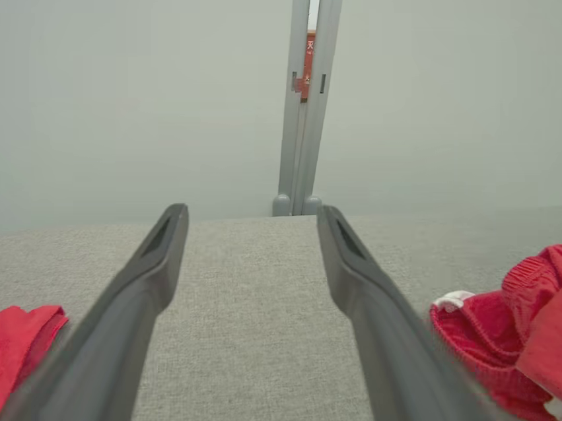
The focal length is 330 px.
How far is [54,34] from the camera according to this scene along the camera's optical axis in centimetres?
47.8

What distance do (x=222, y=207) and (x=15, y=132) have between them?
42.7 cm

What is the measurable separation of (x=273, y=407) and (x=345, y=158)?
571 millimetres

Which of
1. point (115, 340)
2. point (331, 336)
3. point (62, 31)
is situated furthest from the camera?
point (62, 31)

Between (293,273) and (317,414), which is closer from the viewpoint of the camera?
(317,414)

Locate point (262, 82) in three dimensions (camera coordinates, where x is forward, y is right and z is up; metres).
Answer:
(0.596, -0.034, 0.241)

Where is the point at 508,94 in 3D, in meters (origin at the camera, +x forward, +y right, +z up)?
(0.704, 0.471, 0.243)

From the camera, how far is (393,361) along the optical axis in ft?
0.21

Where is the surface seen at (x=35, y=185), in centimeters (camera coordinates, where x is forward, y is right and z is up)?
(59.4, -49.5, 5.1)

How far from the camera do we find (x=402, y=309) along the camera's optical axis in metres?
0.07

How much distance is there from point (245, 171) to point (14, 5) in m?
0.49

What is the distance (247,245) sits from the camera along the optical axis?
0.35 meters

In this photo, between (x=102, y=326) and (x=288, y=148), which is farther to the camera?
(x=288, y=148)

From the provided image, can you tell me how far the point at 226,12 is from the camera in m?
0.52

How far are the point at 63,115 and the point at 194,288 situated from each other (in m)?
0.48

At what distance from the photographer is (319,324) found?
0.856 ft

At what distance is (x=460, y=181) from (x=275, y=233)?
0.60m

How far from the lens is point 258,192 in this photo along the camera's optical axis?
0.71 meters

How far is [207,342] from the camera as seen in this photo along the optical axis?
236 millimetres

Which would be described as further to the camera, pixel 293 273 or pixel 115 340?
pixel 293 273

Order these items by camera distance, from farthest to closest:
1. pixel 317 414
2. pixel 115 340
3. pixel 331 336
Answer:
pixel 331 336
pixel 317 414
pixel 115 340

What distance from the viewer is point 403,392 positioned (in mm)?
59

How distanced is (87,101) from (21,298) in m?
0.42
